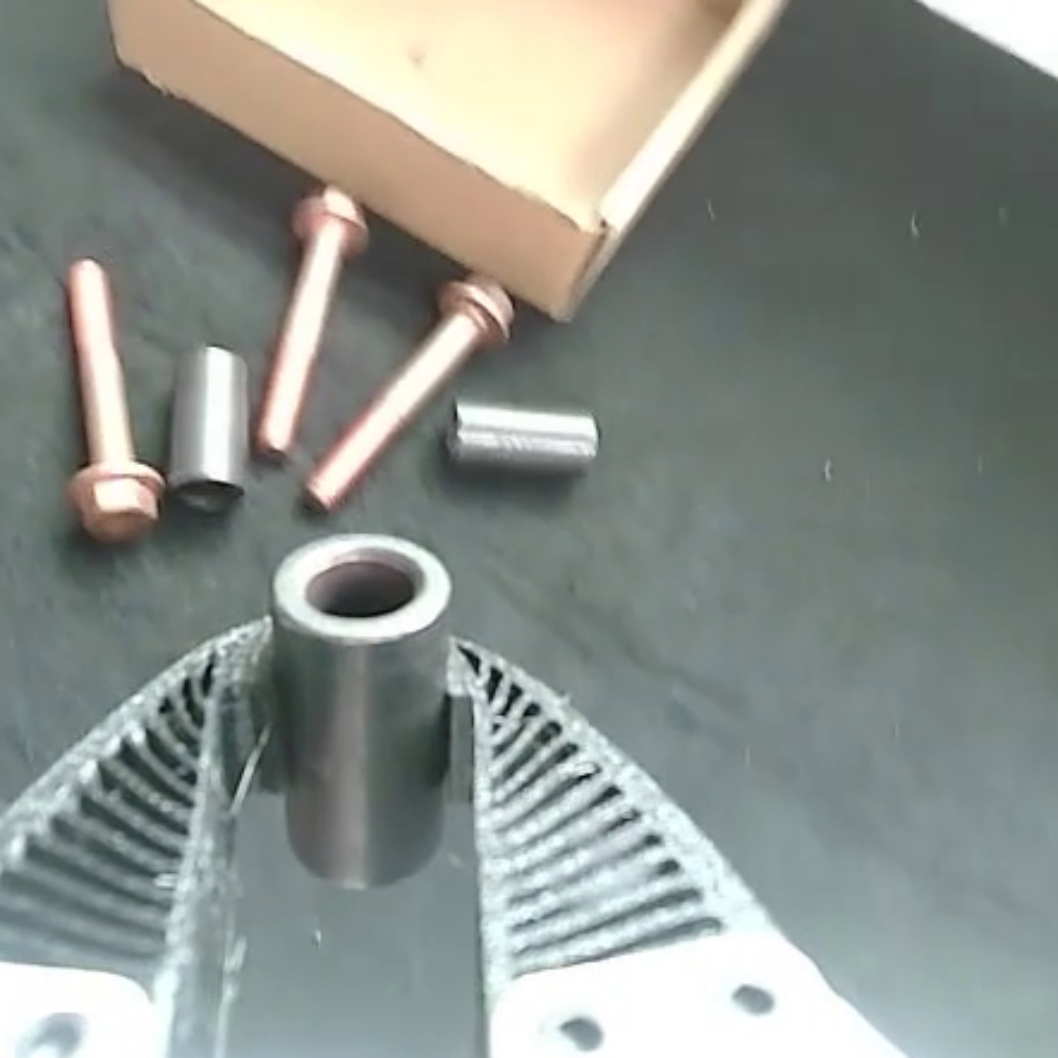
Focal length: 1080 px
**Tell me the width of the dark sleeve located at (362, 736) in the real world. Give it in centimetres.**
2.0 centimetres

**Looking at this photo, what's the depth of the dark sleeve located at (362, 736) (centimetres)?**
11.6 centimetres

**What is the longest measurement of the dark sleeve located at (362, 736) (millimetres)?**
42 millimetres

